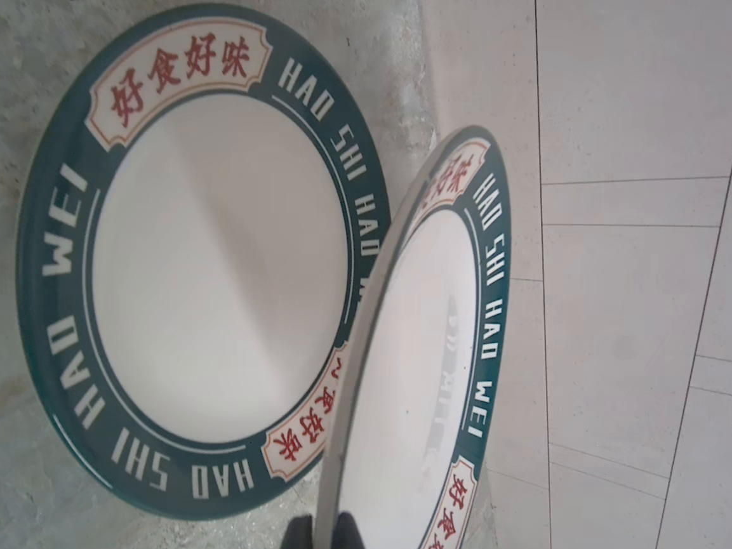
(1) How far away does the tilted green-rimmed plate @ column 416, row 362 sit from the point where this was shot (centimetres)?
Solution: About 16.9cm
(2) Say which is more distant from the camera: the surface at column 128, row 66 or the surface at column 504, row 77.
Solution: The surface at column 504, row 77
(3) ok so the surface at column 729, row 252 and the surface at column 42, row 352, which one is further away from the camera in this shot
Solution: The surface at column 729, row 252
